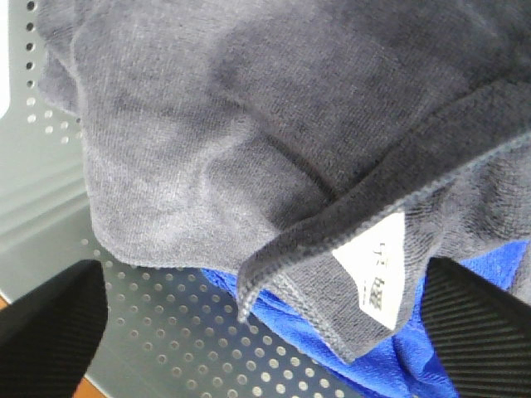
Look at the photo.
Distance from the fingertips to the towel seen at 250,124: 3 inches.
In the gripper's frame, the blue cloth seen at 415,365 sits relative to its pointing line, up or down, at 5 inches down.
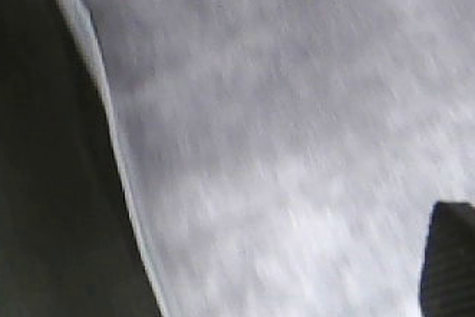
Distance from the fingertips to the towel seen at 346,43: 5 inches.
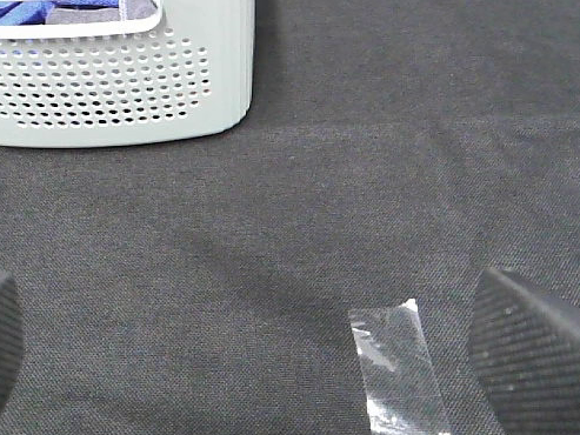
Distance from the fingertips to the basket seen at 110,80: 12 inches.
